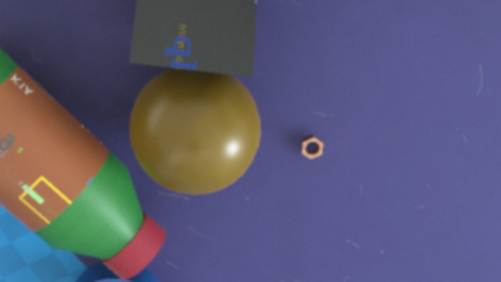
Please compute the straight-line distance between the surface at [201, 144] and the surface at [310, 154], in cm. 7.9
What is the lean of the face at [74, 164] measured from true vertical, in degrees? 45
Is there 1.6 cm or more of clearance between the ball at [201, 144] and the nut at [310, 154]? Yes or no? Yes
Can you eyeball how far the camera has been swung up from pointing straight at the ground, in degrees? 20
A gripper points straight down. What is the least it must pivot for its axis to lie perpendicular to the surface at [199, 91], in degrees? 52
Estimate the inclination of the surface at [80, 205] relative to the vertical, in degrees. 72
